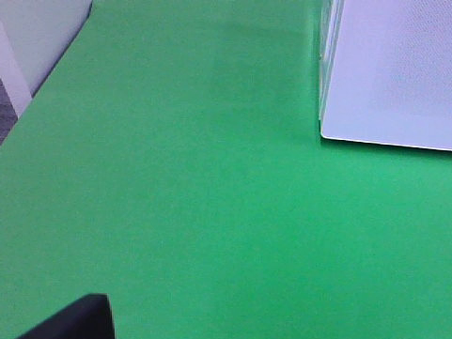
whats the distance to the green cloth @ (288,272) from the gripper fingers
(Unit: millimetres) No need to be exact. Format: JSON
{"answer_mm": 305}
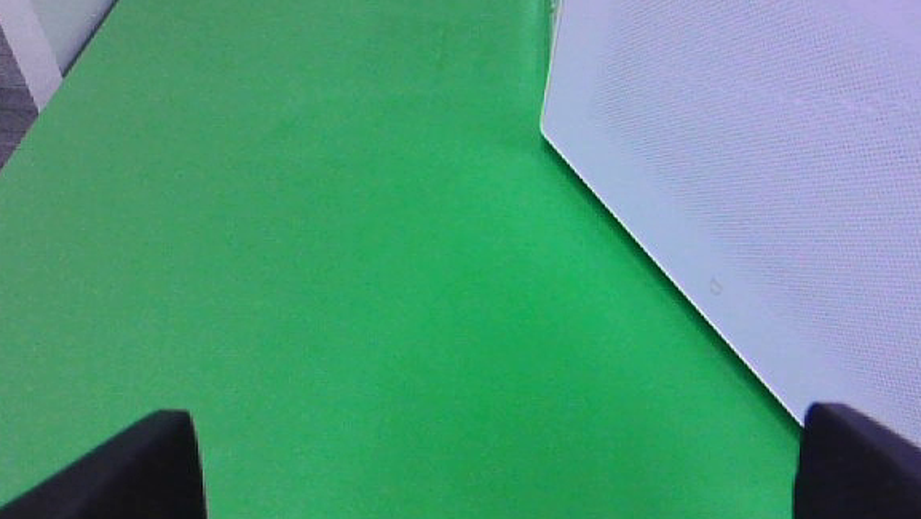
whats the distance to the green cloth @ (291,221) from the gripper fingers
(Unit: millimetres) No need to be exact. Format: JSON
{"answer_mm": 391}
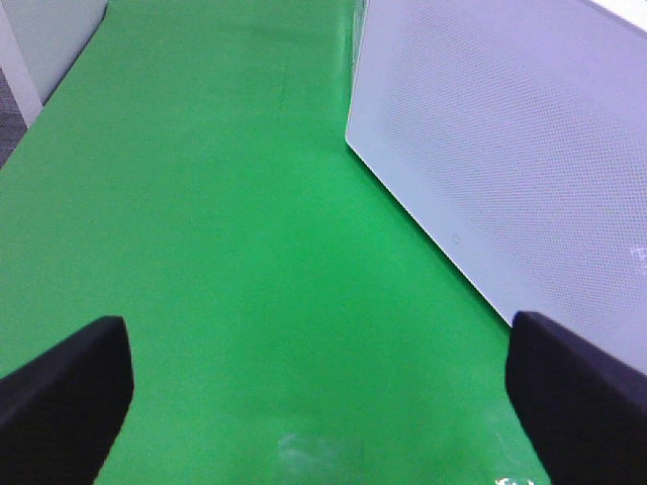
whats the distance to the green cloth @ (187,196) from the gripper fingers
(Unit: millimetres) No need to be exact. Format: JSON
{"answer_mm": 392}
